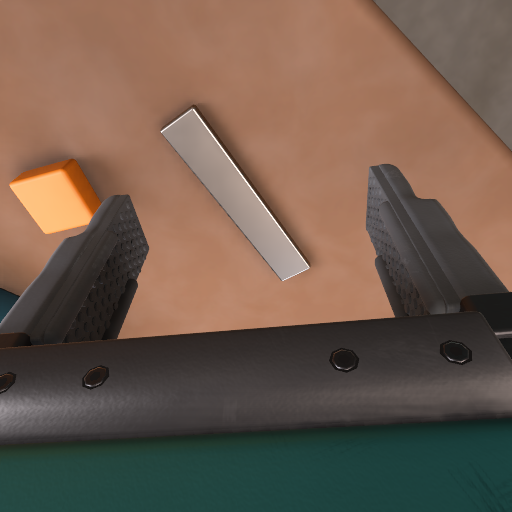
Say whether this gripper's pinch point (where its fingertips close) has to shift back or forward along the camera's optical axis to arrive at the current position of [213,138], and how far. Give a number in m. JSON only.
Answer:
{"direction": "forward", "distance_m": 0.095}

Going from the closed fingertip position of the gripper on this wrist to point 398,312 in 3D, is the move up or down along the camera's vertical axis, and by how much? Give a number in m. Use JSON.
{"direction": "down", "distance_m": 0.036}

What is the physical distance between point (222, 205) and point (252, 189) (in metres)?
0.027

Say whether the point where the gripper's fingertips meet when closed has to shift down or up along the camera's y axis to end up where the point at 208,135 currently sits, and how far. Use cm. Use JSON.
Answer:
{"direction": "up", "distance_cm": 6.2}

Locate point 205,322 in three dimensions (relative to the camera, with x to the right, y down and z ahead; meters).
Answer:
(-0.051, 0.067, 0.370)

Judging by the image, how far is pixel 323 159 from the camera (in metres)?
0.264

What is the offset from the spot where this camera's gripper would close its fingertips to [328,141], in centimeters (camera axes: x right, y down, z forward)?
(5.3, -6.1, 10.3)

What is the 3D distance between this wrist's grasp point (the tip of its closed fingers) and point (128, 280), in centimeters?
5.6

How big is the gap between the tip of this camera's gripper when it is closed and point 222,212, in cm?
14.2

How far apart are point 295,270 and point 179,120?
152mm

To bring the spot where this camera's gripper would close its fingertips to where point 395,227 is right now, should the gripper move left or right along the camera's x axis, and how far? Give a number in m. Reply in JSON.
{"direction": "right", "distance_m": 0.043}

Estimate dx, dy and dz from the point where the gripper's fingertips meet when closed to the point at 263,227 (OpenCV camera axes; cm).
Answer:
(0.8, -0.4, 13.8)

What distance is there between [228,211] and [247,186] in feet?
0.085

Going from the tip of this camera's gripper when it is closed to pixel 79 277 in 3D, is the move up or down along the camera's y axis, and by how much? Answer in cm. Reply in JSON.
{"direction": "down", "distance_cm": 2.5}

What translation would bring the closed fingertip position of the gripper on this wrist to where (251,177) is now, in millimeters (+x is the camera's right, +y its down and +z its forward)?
(-1, -39, 120)

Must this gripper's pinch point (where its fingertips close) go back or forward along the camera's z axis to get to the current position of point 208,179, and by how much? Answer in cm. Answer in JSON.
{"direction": "forward", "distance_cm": 11.3}

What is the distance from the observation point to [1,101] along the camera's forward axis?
0.795ft

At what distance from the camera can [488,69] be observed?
0.946 metres

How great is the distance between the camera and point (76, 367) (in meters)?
0.067

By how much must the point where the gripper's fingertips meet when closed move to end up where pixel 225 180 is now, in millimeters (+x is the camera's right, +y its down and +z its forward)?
(-20, -36, 114)
